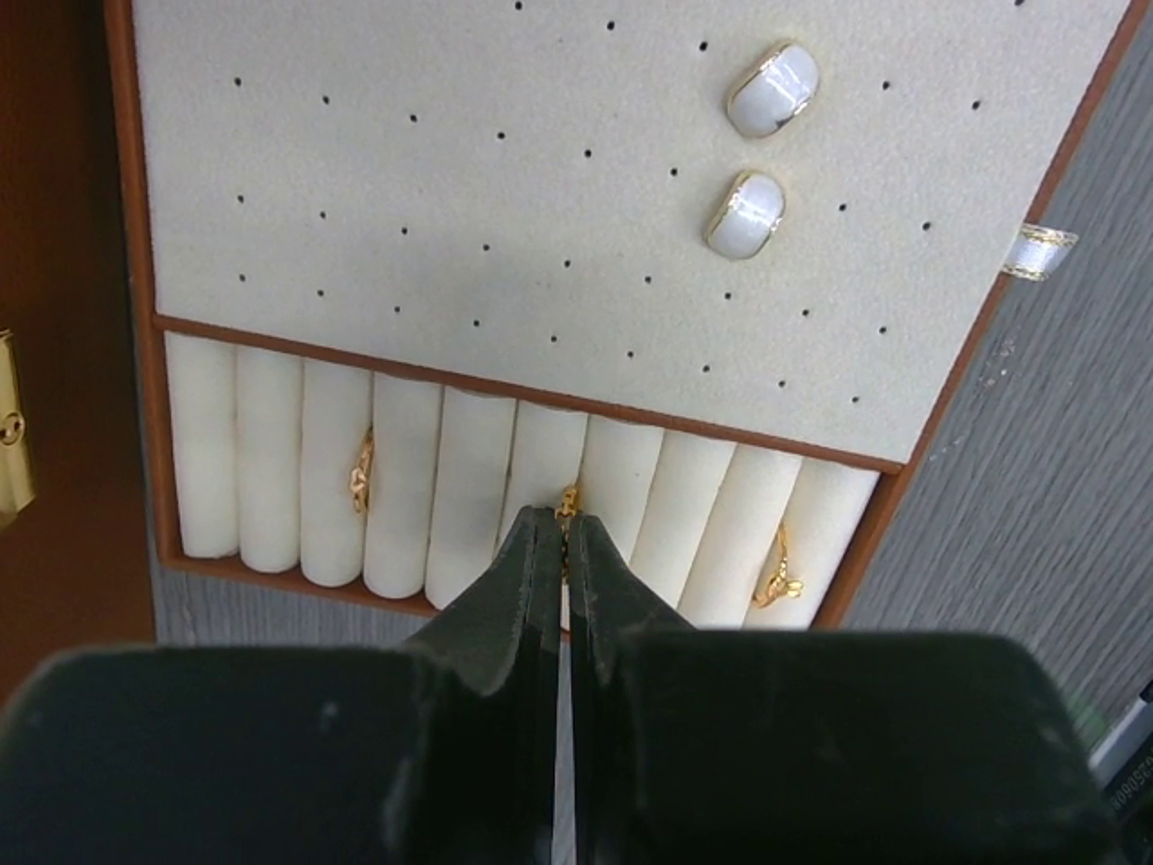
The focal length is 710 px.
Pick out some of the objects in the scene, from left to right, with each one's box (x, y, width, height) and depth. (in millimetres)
brown wooden box: [104, 0, 1044, 627]; 143 mm
white jewelry tray: [166, 333, 711, 294]; 151 mm
white gold earring: [706, 171, 79, 89]; 113 mm
white gold earring: [726, 41, 94, 96]; 104 mm

